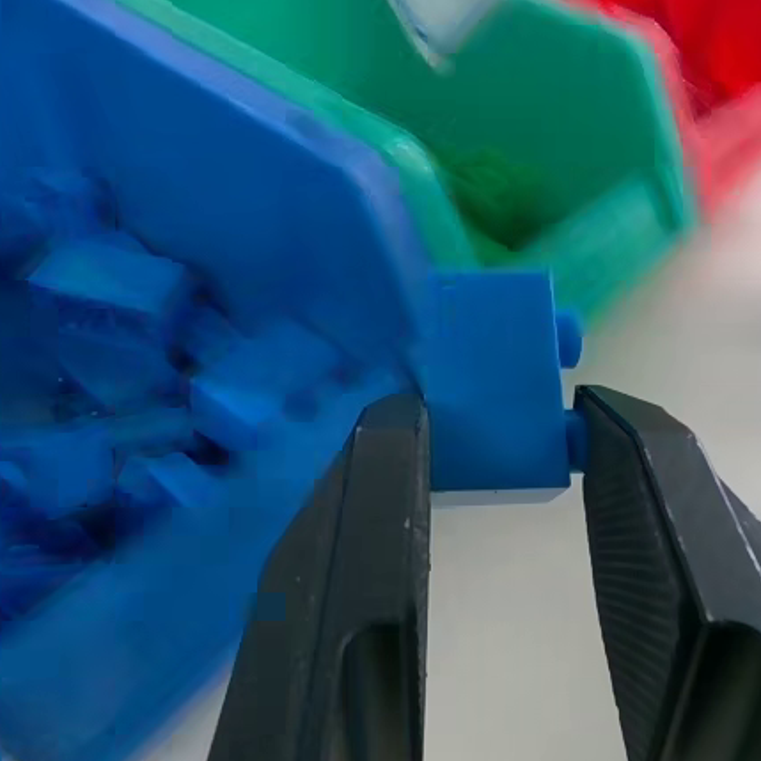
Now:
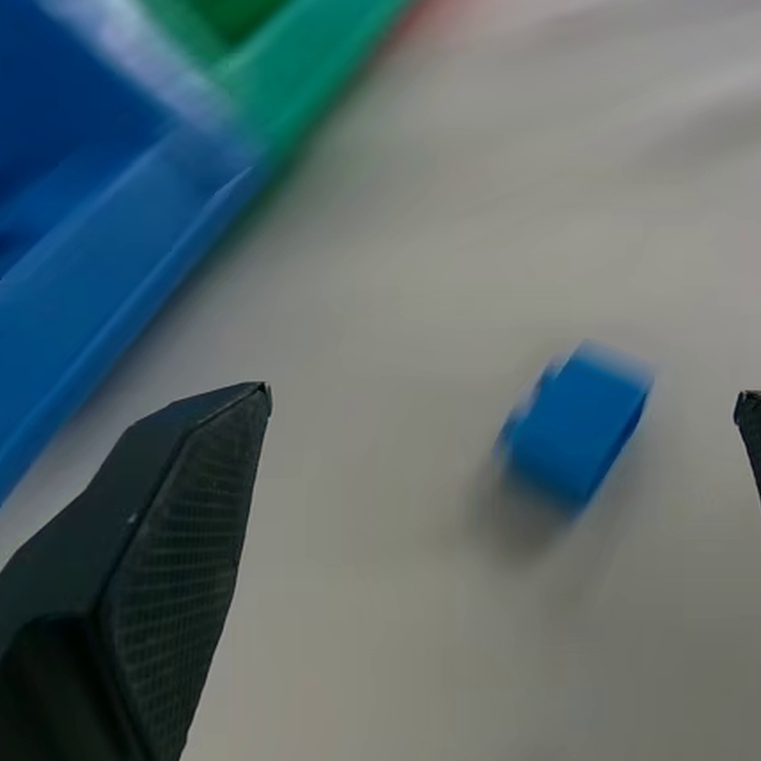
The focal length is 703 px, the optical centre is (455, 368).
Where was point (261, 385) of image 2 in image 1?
on the gripper
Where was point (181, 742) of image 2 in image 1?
on the gripper
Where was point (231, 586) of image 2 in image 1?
on the gripper
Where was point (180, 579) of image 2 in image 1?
on the gripper
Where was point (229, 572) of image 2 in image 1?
on the gripper
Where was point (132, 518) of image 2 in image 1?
on the gripper
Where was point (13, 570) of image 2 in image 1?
on the gripper
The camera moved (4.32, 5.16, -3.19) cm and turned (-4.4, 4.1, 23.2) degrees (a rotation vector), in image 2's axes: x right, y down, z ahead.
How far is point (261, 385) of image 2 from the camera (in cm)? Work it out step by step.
In image 1: it moves with the camera, so can't triangulate
Depth by eye ≈ 9.9 cm
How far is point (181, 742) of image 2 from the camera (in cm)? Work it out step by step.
In image 1: it moves with the camera, so can't triangulate
Depth by eye ≈ 7.0 cm
